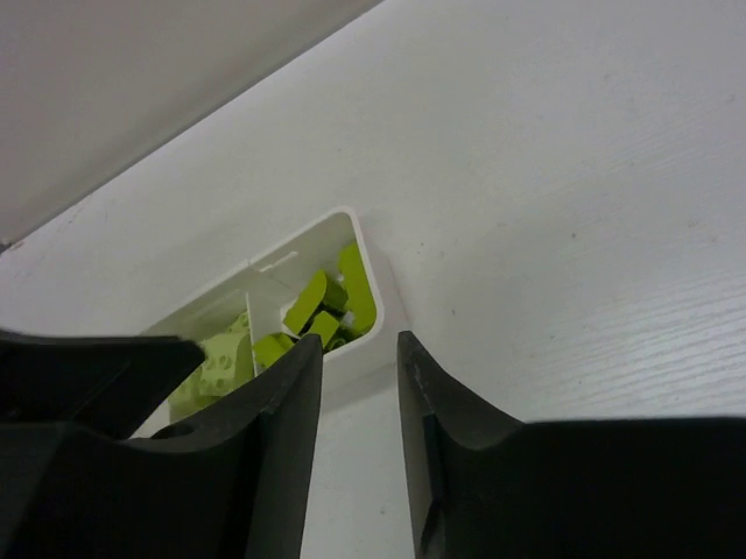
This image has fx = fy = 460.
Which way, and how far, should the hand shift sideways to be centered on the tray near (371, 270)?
right by 0.003 metres

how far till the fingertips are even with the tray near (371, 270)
0.098 metres

